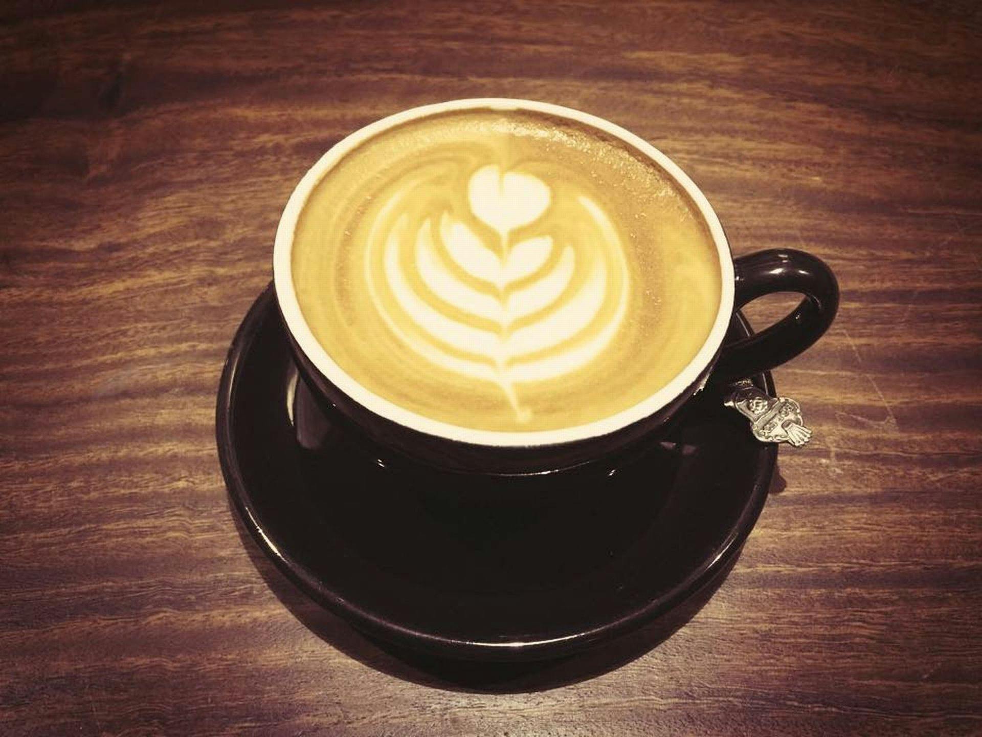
Give the depth of the espresso drink at (504, 271) relative to the camera. Tell me briefly.
Close to 317mm.
Give the depth of the black saucer at (480, 529) relative to the camera. Tell me briefly.
Close to 317mm.
Give the depth of pixel (27, 87) relative to the camera. Tell me briefly.
Close to 412mm.
